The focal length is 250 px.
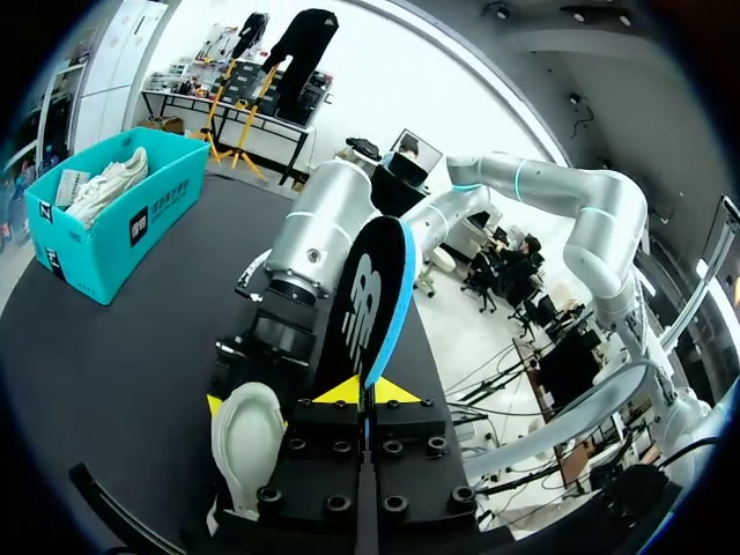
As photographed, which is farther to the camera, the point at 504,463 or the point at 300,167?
the point at 300,167

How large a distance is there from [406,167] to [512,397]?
232.8cm

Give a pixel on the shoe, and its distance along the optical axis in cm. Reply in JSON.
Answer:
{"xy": [245, 446], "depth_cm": 20.7}

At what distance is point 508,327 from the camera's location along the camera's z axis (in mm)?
3193

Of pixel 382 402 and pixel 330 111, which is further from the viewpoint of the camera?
pixel 330 111

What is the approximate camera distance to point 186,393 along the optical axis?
23.6 centimetres

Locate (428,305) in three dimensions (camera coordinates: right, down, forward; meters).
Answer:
(0.599, 0.221, 2.374)

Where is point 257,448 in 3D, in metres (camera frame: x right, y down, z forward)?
(-0.129, 0.191, 0.215)

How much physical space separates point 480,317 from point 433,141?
2.338 meters

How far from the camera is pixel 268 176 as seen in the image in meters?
2.551

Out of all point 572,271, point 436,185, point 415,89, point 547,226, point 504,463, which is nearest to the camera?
point 572,271

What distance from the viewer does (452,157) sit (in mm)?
529

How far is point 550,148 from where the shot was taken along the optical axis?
2438 mm

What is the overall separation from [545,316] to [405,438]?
4310 millimetres

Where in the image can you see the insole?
(372, 296)

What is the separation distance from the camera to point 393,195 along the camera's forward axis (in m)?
1.691

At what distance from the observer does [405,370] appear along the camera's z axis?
19.29 inches

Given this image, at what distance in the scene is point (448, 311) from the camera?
2.502 metres

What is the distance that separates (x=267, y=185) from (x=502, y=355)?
284.4 centimetres
